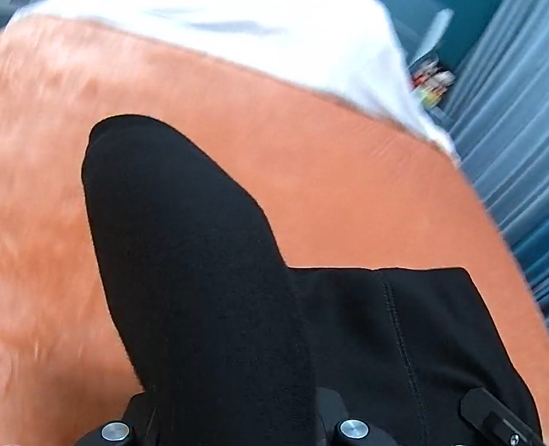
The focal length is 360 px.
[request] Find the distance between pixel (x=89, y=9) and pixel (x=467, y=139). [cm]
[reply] 196.7 centimeters
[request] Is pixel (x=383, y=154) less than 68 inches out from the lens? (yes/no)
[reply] yes
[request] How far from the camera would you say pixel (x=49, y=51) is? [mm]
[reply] 666 millimeters
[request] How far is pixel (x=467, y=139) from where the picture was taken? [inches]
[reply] 74.5 inches
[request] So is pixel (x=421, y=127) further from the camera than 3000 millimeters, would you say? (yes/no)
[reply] no
